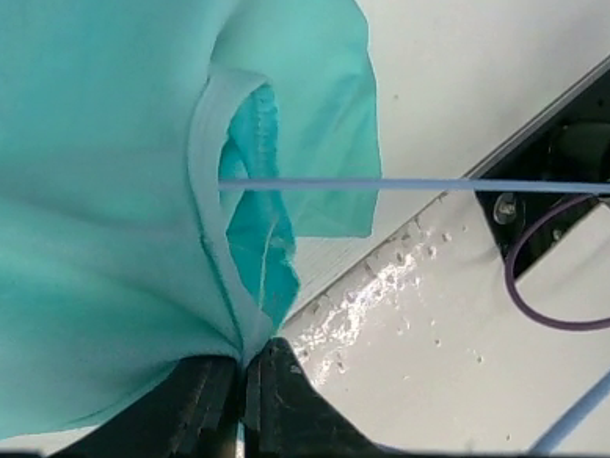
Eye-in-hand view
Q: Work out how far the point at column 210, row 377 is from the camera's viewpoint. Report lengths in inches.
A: Maybe 4.4in.
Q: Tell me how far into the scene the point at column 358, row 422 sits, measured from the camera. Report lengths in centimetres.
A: I'd say 8.8cm.
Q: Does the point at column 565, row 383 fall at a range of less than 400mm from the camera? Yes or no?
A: No
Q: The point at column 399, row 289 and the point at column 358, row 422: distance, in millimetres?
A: Around 438mm, point to point.
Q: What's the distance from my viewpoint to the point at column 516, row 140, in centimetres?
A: Its depth is about 54.4cm.
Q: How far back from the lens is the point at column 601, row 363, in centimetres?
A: Somewhere near 67.8cm.
